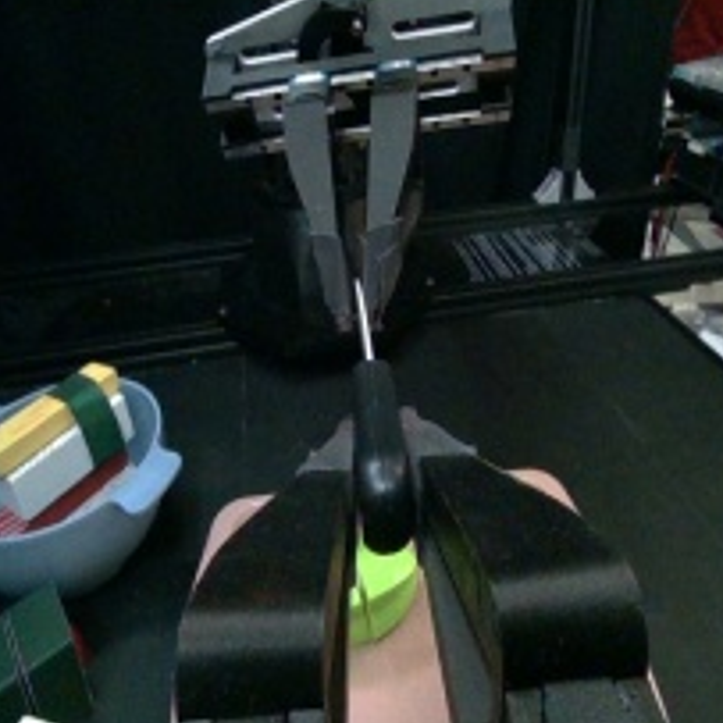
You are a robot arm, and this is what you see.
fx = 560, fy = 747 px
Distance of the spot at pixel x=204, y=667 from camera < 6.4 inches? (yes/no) yes
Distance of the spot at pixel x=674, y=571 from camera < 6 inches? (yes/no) no
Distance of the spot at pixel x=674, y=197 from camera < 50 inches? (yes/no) yes
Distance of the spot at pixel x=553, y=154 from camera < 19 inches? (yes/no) no
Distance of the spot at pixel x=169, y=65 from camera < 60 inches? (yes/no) yes
